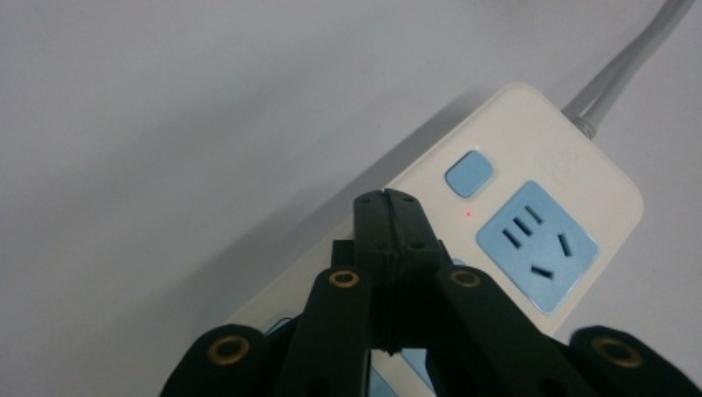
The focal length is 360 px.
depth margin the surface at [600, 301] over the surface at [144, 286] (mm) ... 25
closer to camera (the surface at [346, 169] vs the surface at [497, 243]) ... surface at [497, 243]
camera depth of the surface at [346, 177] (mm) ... 149
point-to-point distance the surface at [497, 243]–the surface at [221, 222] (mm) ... 99
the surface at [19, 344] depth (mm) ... 115
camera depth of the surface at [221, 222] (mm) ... 135
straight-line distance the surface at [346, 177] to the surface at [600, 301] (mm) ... 118
